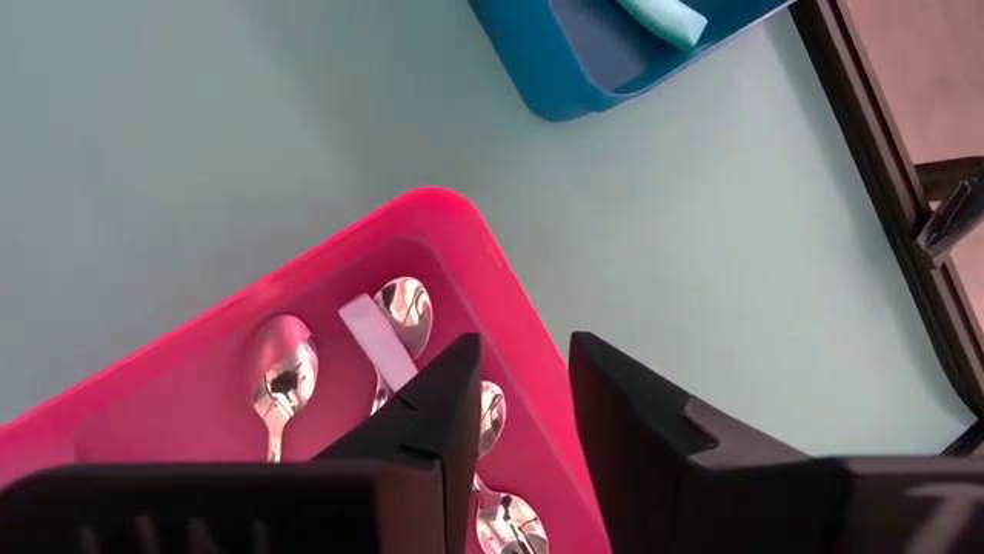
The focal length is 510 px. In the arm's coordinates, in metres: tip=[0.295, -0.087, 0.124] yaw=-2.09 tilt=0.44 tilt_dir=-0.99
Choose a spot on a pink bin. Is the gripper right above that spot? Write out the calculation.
Pink bin: at (508, 293)
Spot straight below the gripper: (454, 331)
Offset right in the image ≈ 0.013 m
Offset up in the image ≈ 0.017 m
Image right, in the arm's axes = (cos(yaw), sin(yaw)) = (cos(-2.09), sin(-2.09)) = (-0.496, -0.868)
Image up, in the arm's axes = (-sin(yaw), cos(yaw)) = (0.868, -0.496)
Move = offset right × image right + offset up × image up = 0.013 × (-0.496, -0.868) + 0.017 × (0.868, -0.496) = (0.008, -0.020) m
Target = tip + move = (0.295, -0.087) + (0.008, -0.020) = (0.303, -0.107) m
Length of the move = √(0.008² + (-0.020)²) = 0.022 m
Lined up (within 0.02 m)? 0.022 ≥ 0.02, so no
